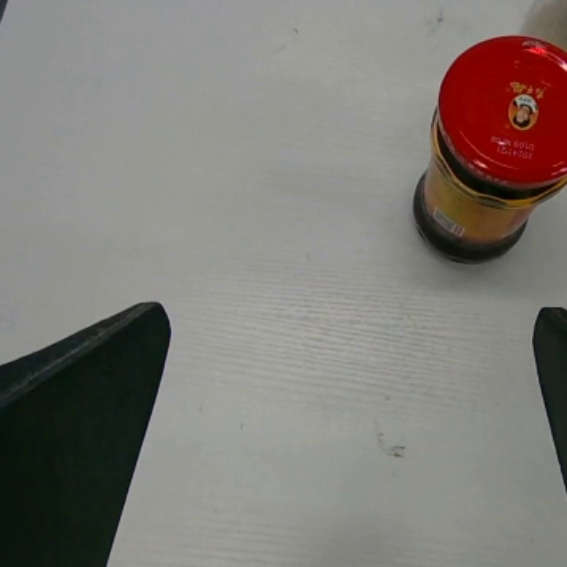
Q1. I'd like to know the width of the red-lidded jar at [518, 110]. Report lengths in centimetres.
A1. ~5.9 centimeters

